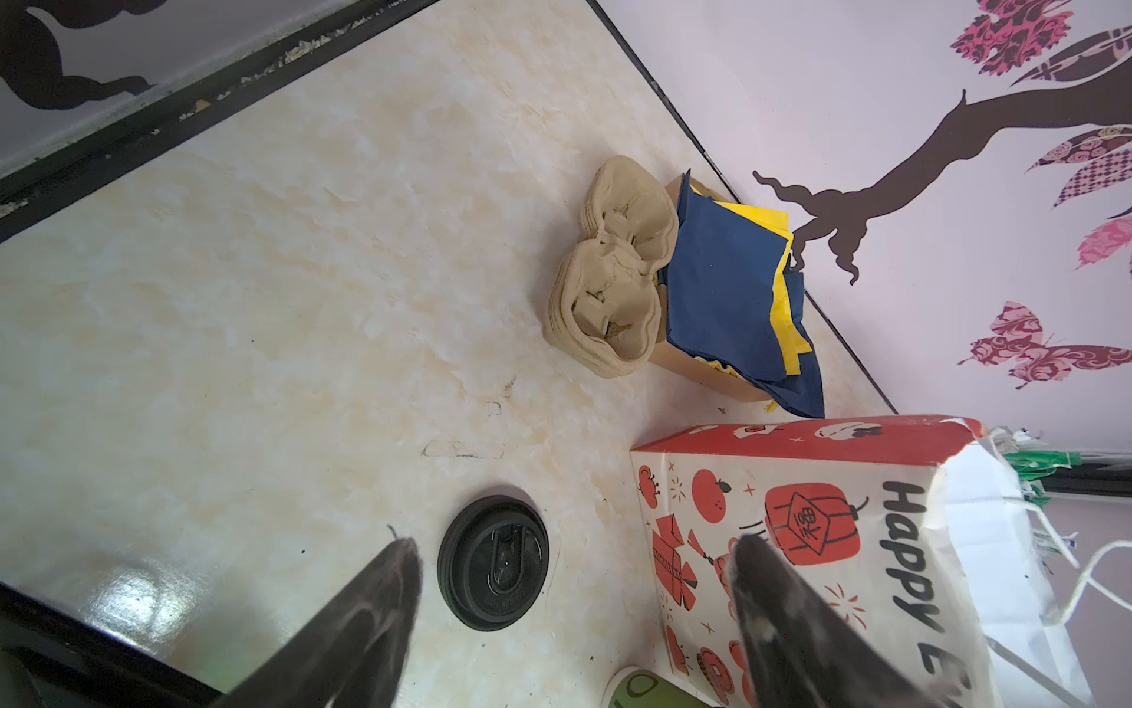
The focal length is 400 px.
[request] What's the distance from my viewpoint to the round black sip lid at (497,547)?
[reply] Roughly 30.4 centimetres.
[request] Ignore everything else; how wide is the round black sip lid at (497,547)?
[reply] Roughly 8.7 centimetres.
